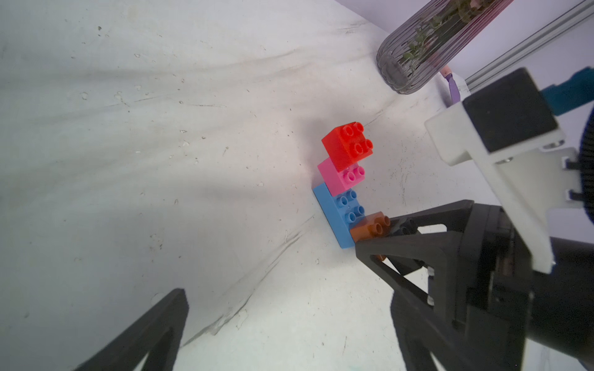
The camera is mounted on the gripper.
What movement along the gripper's own three axes takes its tips to the lego located at [347, 146]? No need to be exact. Spell it out. -> right by five centimetres, then up by three centimetres, then forward by eleven centimetres
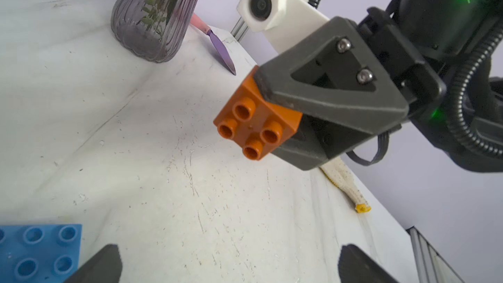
What movement along the gripper's own three axes takes its tips to the blue brick located at [20, 260]? No need to be exact. Spell it out. -> left by eleven centimetres, then down by three centimetres, then forward by two centimetres
